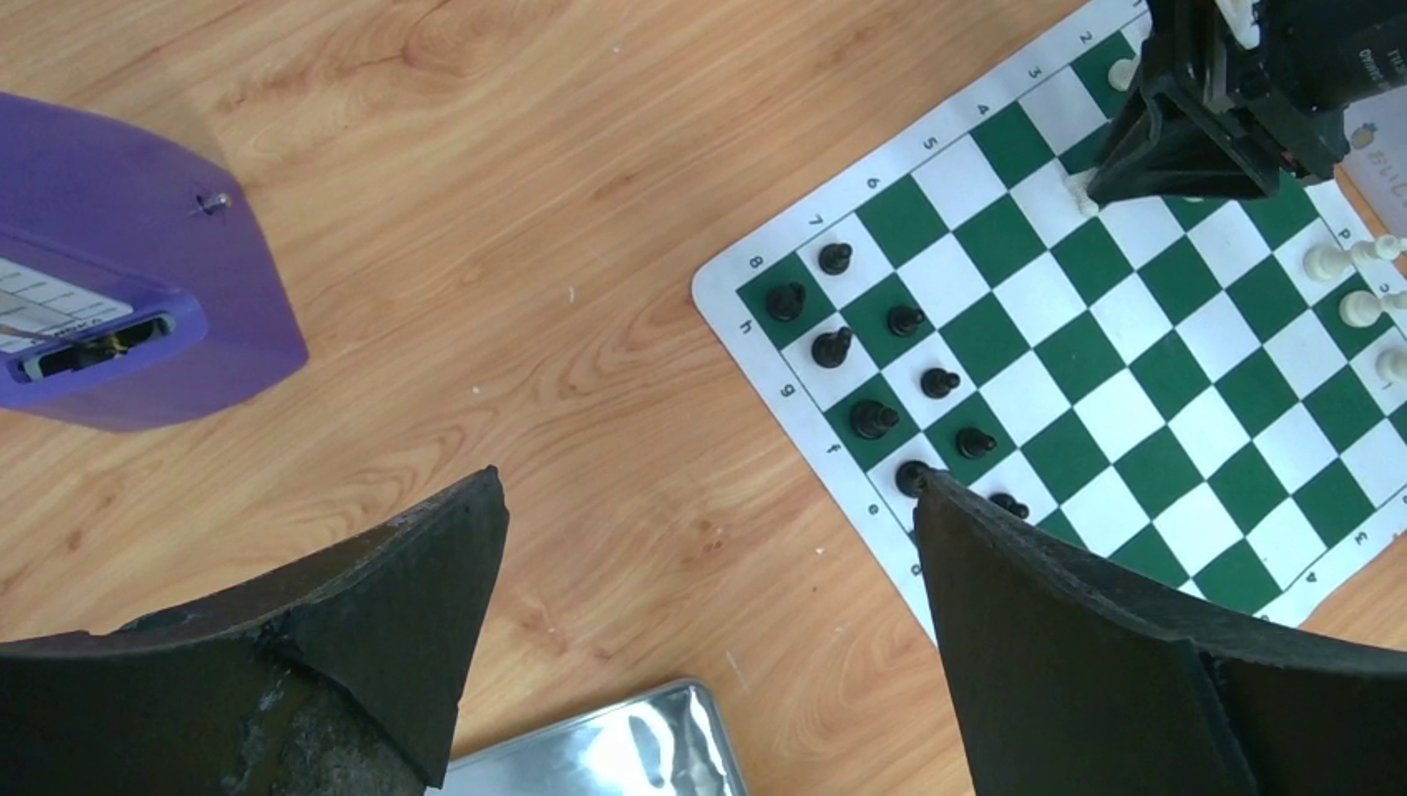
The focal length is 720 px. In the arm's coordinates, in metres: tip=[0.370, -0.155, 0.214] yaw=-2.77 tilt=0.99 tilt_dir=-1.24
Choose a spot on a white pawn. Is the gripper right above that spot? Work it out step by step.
White pawn: pixel (1331, 261)
Where the gripper would land: (678, 480)
Gap right in the image: about 0.349 m
Gap up in the image: about 0.123 m
Image right, in the arm's axes = (cos(yaw), sin(yaw)) = (cos(-2.77), sin(-2.77)) = (-0.932, -0.363)
Image up, in the arm's axes = (-sin(yaw), cos(yaw)) = (0.363, -0.932)
Move = gap right * image right + gap up * image up = 0.349 * (-0.932, -0.363) + 0.123 * (0.363, -0.932) = (-0.281, -0.241) m
New position = tip + move = (0.370, -0.155) + (-0.281, -0.241) = (0.089, -0.396) m
Length of the move = sqrt((-0.281)^2 + (-0.241)^2) = 0.370 m
Lined up (within 0.02 m)? 0.370 >= 0.02, so no
